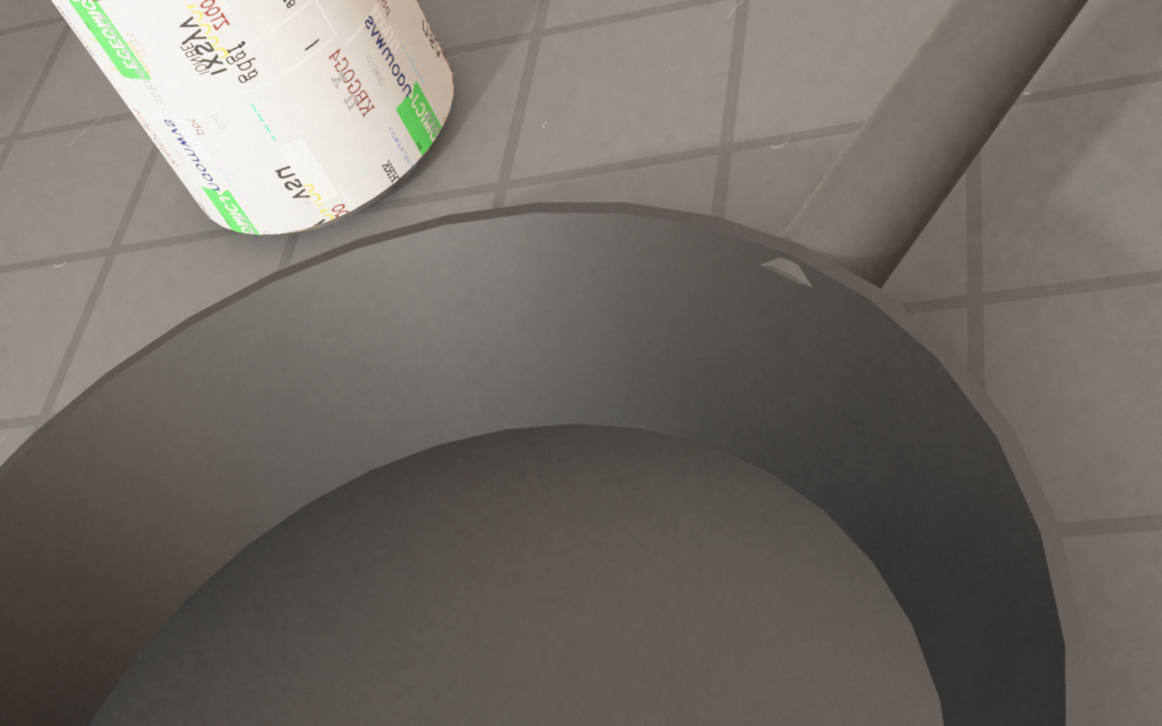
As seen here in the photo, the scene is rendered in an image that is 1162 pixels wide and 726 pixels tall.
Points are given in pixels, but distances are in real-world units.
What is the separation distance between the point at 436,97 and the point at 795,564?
0.594 feet

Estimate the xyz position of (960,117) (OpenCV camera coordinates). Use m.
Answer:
(0.072, -0.047, 0.325)

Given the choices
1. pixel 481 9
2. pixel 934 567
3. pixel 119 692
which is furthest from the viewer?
pixel 481 9

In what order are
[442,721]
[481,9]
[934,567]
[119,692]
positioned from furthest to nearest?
[481,9]
[119,692]
[442,721]
[934,567]

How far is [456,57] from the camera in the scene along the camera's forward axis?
0.479 m

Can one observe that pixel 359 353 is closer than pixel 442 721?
No

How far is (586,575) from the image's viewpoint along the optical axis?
0.341 m

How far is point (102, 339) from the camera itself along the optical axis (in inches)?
17.83

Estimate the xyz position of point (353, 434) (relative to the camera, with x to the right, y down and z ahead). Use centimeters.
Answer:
(-5.1, 1.6, 37.9)

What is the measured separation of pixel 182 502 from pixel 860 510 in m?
0.150

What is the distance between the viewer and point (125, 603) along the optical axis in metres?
0.370

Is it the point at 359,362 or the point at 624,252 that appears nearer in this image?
the point at 624,252

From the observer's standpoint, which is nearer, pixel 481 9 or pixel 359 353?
pixel 359 353

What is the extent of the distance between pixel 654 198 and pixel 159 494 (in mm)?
136

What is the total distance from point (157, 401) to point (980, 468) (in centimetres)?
18.1

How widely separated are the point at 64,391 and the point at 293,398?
0.099 metres

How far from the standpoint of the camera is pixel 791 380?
0.330 m

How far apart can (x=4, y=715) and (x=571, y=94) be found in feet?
0.687

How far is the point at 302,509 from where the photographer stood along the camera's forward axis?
38.1cm

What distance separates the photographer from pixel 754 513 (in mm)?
337

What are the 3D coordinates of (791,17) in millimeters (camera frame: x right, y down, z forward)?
(54, -89, 439)

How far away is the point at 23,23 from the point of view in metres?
0.581

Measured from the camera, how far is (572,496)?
0.356m
